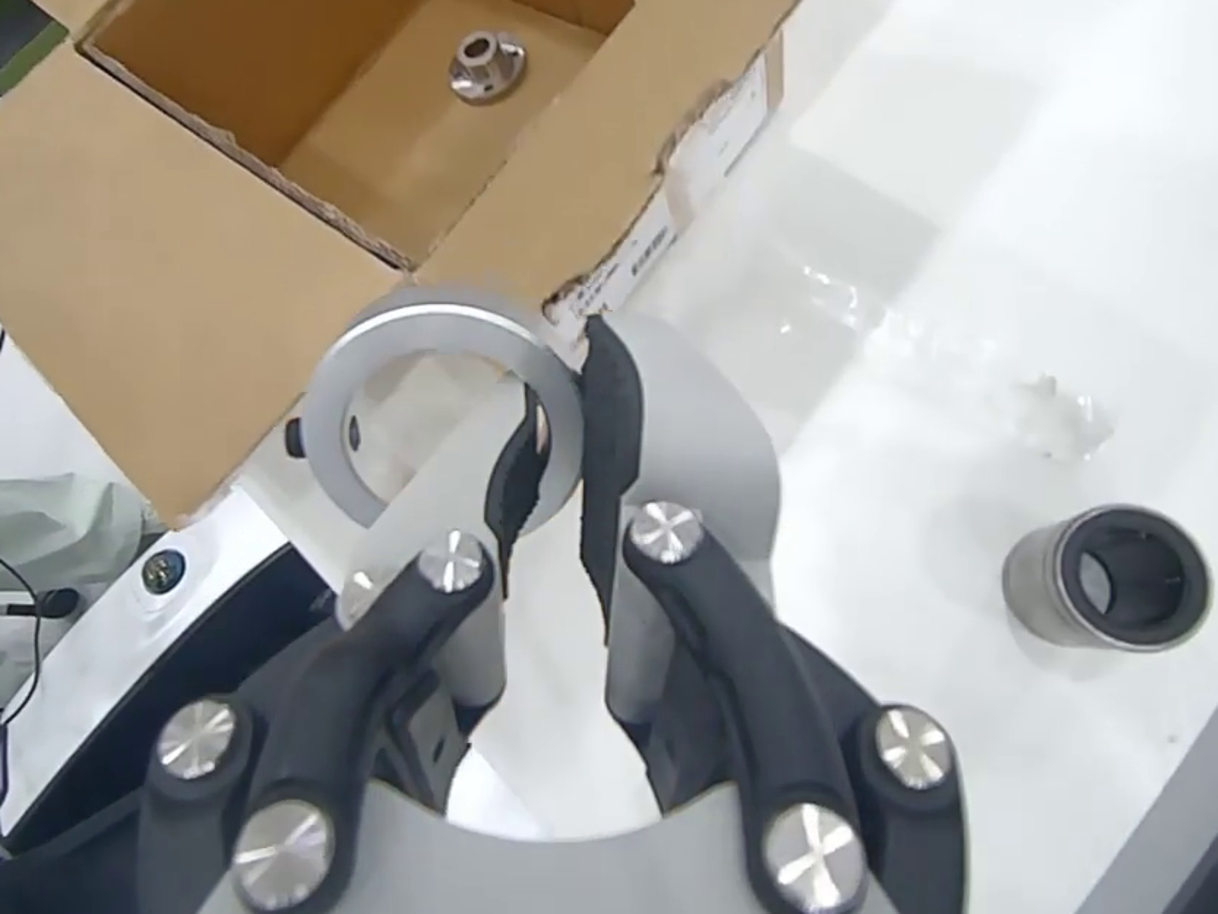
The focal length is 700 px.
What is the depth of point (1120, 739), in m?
0.27
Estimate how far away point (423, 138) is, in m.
0.49
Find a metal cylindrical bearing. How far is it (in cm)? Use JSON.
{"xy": [1117, 578], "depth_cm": 26.1}
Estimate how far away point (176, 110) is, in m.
0.34
